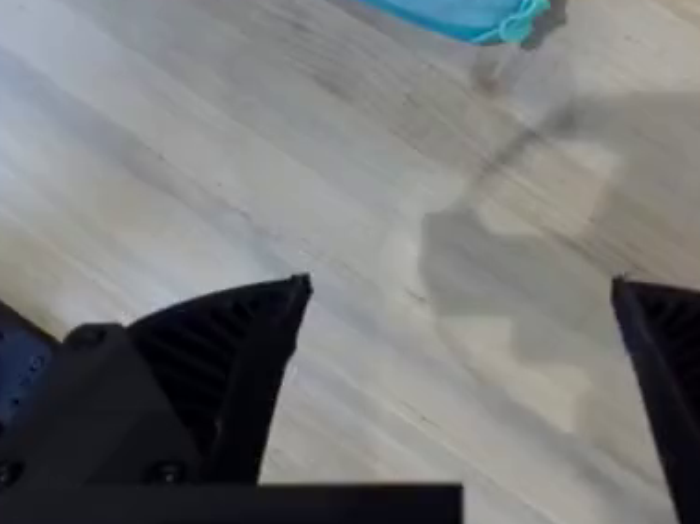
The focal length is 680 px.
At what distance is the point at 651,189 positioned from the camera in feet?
1.153

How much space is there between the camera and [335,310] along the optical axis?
425mm

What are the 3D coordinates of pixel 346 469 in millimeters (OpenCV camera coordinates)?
(-1, 133, 443)

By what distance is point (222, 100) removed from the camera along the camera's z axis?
420 mm

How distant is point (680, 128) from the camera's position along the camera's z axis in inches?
13.38

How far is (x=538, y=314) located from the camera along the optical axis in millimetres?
386

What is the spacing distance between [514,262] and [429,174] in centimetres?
7.2

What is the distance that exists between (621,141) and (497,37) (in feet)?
0.292

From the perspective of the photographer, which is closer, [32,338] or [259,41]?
[259,41]

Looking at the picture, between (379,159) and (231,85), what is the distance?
100 mm

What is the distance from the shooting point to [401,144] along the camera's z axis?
1.283 ft

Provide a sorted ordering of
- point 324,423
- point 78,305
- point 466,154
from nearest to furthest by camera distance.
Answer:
point 466,154
point 324,423
point 78,305

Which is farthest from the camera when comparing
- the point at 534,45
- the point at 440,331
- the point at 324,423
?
the point at 324,423

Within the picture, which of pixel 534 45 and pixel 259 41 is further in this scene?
pixel 259 41

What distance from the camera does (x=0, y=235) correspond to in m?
0.488

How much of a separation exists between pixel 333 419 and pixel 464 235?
0.482ft

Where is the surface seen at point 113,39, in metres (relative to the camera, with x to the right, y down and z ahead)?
(-0.142, -0.136, 0.434)

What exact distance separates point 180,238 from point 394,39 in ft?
0.604

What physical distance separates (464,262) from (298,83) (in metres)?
0.144

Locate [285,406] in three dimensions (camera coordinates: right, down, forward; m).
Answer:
(-0.040, 0.092, 0.448)

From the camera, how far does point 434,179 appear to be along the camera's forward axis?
0.389 m

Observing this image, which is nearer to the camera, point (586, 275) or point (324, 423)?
point (586, 275)

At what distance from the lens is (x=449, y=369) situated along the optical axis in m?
0.410
